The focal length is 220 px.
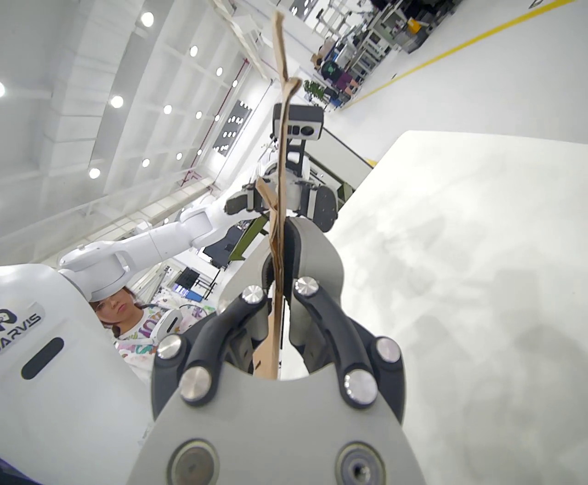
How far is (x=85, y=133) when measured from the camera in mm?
3831

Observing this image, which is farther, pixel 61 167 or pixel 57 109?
pixel 61 167

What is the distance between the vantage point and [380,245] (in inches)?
16.43

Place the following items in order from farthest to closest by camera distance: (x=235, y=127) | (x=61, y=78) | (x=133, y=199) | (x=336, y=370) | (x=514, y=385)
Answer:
(x=235, y=127), (x=133, y=199), (x=61, y=78), (x=514, y=385), (x=336, y=370)

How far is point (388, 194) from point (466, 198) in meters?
0.196

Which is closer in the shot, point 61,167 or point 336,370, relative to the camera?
point 336,370

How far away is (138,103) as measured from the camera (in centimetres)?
422.2

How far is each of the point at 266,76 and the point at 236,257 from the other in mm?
6638

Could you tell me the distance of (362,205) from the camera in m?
0.569

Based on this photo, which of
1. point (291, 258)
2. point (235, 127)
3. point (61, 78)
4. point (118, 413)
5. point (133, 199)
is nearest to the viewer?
point (291, 258)

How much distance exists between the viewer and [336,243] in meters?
0.587

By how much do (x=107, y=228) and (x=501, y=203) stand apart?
6.651 meters

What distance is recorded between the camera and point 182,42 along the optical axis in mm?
4244

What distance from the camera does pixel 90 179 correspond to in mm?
4256

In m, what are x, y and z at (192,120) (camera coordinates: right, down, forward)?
(-2.708, -3.030, 5.939)

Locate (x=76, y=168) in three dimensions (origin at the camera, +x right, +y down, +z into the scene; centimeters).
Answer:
(-408.8, -117.0, 392.6)

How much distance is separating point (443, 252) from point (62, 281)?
64.2 centimetres

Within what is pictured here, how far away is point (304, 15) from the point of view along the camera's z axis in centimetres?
466.6

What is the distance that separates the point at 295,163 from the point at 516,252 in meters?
0.302

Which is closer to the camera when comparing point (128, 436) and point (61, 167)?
point (128, 436)

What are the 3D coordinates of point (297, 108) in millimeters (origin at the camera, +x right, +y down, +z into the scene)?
(9, -157, 279)

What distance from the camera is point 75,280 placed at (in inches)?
17.01

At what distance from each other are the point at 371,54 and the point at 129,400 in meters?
5.031
